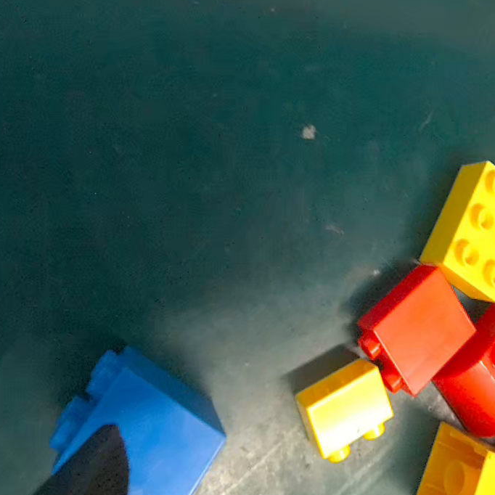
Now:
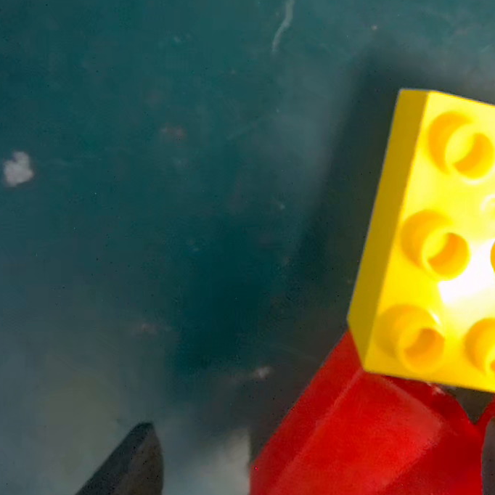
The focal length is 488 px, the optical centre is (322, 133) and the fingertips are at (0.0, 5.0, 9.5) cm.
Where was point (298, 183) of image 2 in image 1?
[415, 188]
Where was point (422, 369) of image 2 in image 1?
[467, 272]
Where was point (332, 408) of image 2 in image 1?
[425, 280]
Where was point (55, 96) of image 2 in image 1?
[333, 110]
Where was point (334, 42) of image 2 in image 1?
[442, 136]
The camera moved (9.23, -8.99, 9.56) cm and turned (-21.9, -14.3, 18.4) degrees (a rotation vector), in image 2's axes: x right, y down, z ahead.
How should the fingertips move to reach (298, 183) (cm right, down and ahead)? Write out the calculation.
In image 1: (415, 188)
Lens distortion: small
Without the rotation = (415, 188) rotated by (21.9, 14.3, -18.4) degrees = (540, -63)
Shift in y = -63 − 183 = -246 px
Pixels from centre = -63 − 133 = -196 px
Depth = (focal length × move down − pixels from centre × move ahead) / shift = (488 × (-8.99) − (-196) × 9.56) / (-246) = (-4387.12 − (-1873.76)) / (-246) = -2513.36 / (-246) = 10.2 cm
Right of the camera = (x − centre x) × depth / focal length = (298 − 322) × 10.2 / 488 = -0.5 cm
Down from the camera = (y − centre y) × depth / focal length = (183 − 133) × 10.2 / 488 = 1.0 cm
Offset = (right, down, depth) − fingertips = (-0.5, 1.0, 10.2) − (0.0, 5.0, 9.5) = (-0.5, -4.0, 0.7) cm
Between the fingers? no
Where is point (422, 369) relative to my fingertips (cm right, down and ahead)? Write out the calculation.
In image 1: (467, 272)
Lens distortion: small
Without the rotation = (467, 272) rotated by (21.9, 14.3, -18.4) degrees = (620, 10)
Shift in y = 10 − 369 = -359 px
Pixels from centre = 10 − 133 = -123 px
Depth = (focal length × move down − pixels from centre × move ahead) / shift = (488 × (-8.99) − (-123) × 9.56) / (-359) = (-4387.12 − (-1175.88)) / (-359) = -3211.24 / (-359) = 8.9 cm
Right of the camera ≈ 1.8 cm
Down from the camera ≈ 4.0 cm
Offset = (right, down, depth) − fingertips = (1.8, 4.0, 8.9) − (0.0, 5.0, 9.5) = (1.8, -1.0, -0.6) cm
Between the fingers? maybe
